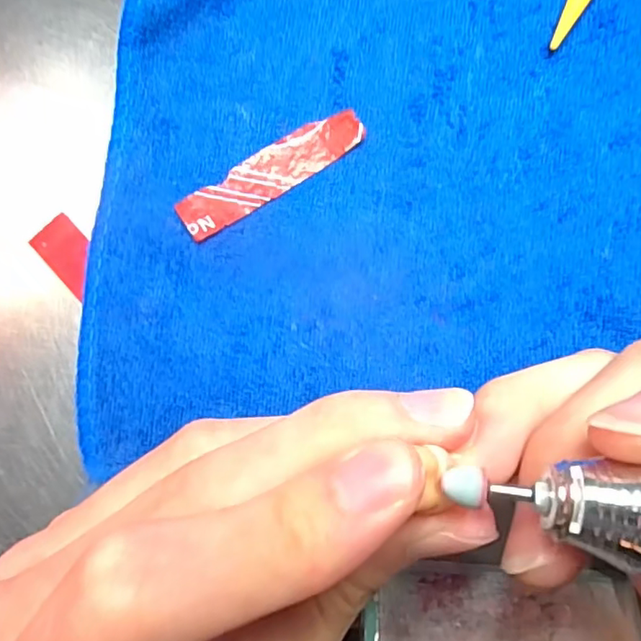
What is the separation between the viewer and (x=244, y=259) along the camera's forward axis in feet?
0.557

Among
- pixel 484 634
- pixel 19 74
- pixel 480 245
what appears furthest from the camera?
pixel 19 74

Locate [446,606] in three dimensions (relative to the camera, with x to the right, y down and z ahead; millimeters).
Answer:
(33, 75, 148)

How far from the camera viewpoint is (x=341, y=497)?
83 millimetres

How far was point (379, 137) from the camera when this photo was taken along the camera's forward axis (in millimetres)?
173

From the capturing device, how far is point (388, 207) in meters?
0.170

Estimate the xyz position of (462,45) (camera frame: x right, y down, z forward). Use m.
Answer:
(0.043, -0.083, 0.177)

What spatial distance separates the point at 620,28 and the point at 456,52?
49 millimetres

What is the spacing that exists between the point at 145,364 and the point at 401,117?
0.347 feet

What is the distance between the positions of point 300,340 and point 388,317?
0.026 m

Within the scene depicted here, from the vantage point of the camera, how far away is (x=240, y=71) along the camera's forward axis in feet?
0.581

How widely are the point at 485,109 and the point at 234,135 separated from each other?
0.076 metres

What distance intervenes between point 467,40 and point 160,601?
173 millimetres

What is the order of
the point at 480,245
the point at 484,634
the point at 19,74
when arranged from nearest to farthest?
the point at 484,634
the point at 480,245
the point at 19,74

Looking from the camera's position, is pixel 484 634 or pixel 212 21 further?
pixel 212 21

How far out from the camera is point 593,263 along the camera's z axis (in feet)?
0.546

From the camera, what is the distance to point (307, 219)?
17.1cm

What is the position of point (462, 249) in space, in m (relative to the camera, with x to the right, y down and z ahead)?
(0.041, -0.021, 0.168)

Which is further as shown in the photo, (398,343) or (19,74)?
(19,74)

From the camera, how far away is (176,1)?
172 mm

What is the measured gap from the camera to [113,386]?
0.166m

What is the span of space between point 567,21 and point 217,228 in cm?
11.9
